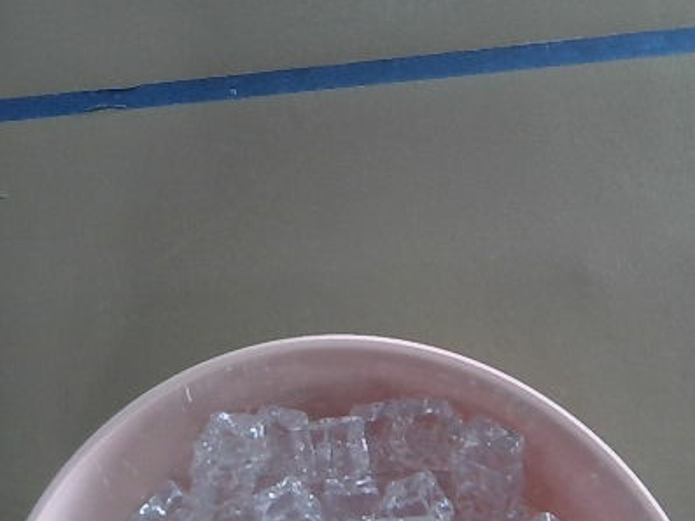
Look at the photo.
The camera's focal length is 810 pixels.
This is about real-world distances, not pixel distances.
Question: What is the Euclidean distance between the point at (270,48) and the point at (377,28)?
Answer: 0.045 m.

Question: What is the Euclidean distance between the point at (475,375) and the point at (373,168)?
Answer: 0.132 m.

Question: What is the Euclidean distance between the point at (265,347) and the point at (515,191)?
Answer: 0.143 m.

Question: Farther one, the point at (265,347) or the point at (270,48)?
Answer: The point at (270,48).

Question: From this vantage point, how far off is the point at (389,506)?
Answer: 0.272 m.

